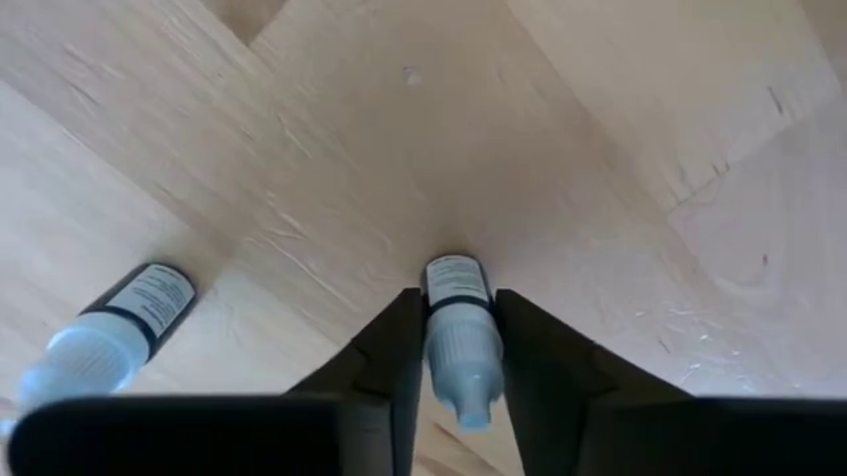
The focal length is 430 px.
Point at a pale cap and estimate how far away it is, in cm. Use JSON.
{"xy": [461, 347], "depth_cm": 8.5}
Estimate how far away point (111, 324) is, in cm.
9.4
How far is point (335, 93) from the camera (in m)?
0.099
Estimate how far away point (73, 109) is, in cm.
10.1
